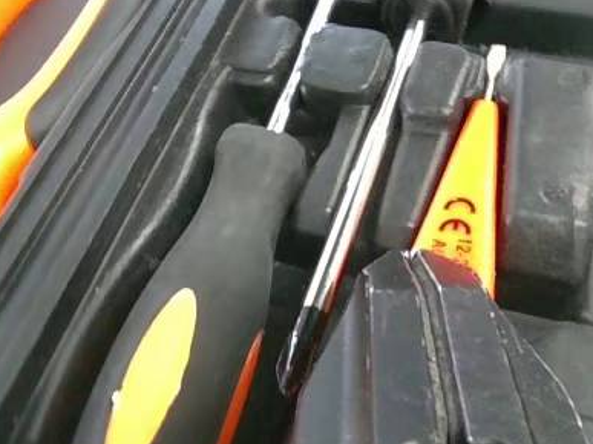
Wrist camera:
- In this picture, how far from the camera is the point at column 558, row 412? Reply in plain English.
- The point at column 558, row 412 has a depth from the camera of 3.0 inches.
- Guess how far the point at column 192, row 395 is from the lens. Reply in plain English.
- In this image, the depth of the point at column 192, row 395 is roughly 3.7 inches.
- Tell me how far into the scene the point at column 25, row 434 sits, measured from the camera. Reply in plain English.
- The image puts the point at column 25, row 434 at a depth of 3.8 inches.
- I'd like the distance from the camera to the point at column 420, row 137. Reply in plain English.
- The estimated depth of the point at column 420, row 137 from the camera is 4.9 inches.
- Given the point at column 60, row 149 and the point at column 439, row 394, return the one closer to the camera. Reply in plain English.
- Between the point at column 60, row 149 and the point at column 439, row 394, the one that comes first in depth is the point at column 439, row 394.
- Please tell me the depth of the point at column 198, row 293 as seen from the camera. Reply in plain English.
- The point at column 198, row 293 appears at a camera distance of 4.1 inches.
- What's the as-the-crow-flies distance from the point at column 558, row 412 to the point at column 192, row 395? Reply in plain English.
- Between the point at column 558, row 412 and the point at column 192, row 395, the distance is 2.1 inches.
